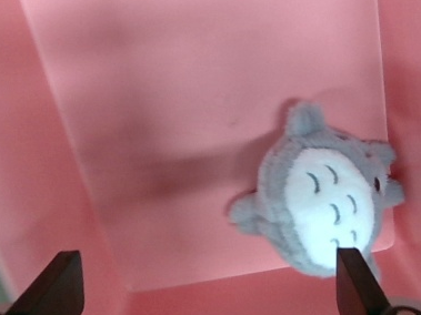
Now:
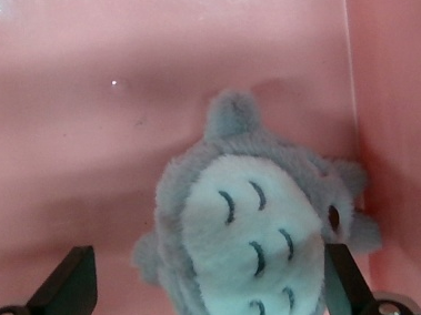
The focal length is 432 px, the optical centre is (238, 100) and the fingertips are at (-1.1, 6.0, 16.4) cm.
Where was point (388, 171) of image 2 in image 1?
[410, 150]
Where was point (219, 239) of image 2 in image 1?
[312, 203]
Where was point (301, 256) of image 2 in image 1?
[361, 210]
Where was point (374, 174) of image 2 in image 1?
[399, 152]
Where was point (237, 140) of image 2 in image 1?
[313, 137]
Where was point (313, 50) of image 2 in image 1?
[357, 68]
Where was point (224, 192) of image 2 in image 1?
[311, 173]
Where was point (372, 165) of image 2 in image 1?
[397, 145]
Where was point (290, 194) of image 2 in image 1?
[352, 172]
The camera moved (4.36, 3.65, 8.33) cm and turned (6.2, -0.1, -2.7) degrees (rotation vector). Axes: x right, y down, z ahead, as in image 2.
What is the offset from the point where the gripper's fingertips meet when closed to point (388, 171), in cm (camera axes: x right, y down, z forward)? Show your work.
In image 1: (410, 150)
Lens distortion: small
Corrected for the turn = (410, 150) rotated by (-6.2, 0.1, 2.7) degrees = (411, 207)
Disparity in y = 207 - 171 = 36 px
Pixels from centre = 207 - 100 = 107 px
Depth = (focal length × move down - pixels from centre × move ahead) / disparity = (432 × 3.65 - 107 × 8.33) / 36 = (1576.8 - 891.31) / 36 = 685.49 / 36 = 19.0 cm
Right of the camera = (x - centre x) × depth / focal length = (388 - 238) × 19.0 / 432 = 6.6 cm
Down from the camera = (y - centre y) × depth / focal length = (171 - 100) × 19.0 / 432 = 3.1 cm
From the fingertips = (right, down, depth) - fingertips = (6.6, 3.1, 19.0) - (-1.1, 6.0, 16.4) = (7.7, -2.9, 2.6) cm
Between the fingers? no
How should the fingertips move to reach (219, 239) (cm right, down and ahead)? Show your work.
In image 1: (312, 203)
Lens distortion: small
Corrected for the turn = (312, 203) rotated by (-6.2, 0.1, 2.7) degrees = (309, 258)
Disparity in x = 309 - 219 = 90 px
Pixels from centre = 309 - 238 = 71 px
Depth = (focal length × move right - pixels from centre × move ahead) / disparity = (432 × 4.36 - 71 × 8.33) / 90 = (1883.52 - 591.43) / 90 = 1292.09 / 90 = 14.4 cm
Right of the camera = (x - centre x) × depth / focal length = (219 - 238) × 14.4 / 432 = -0.6 cm
Down from the camera = (y - centre y) × depth / focal length = (239 - 100) × 14.4 / 432 = 4.6 cm
From the fingertips = (right, down, depth) - fingertips = (-0.6, 4.6, 14.4) - (-1.1, 6.0, 16.4) = (0.5, -1.4, -2.0) cm
Between the fingers? maybe
